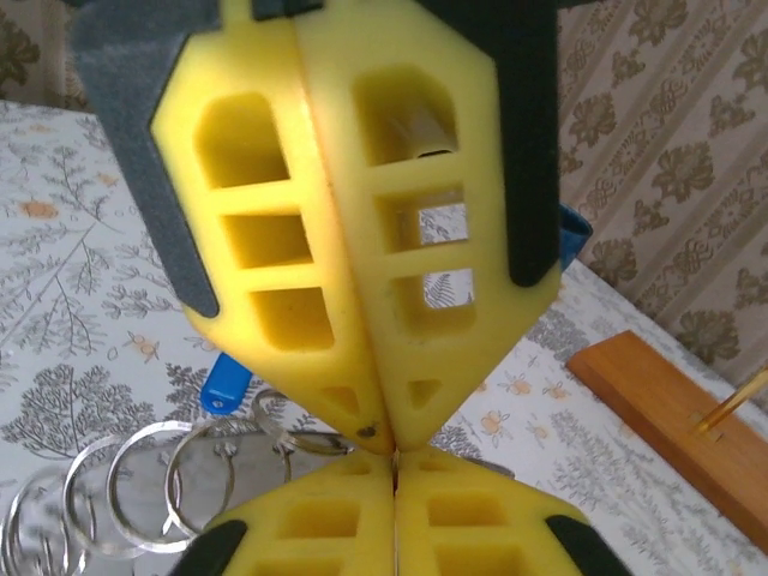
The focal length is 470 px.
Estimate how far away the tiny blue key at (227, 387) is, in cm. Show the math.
Actual size ≈ 2.2 cm
Opposite edges: (208, 378), (243, 396)
Apparent size = √((243 − 208)² + (396 − 378)²) = 39 px
Depth = focal length × actual size ÷ apparent size = 470 × 2.2 ÷ 39 = 26.5 cm
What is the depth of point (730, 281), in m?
0.521
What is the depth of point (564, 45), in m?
0.657
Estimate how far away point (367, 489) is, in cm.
7.2
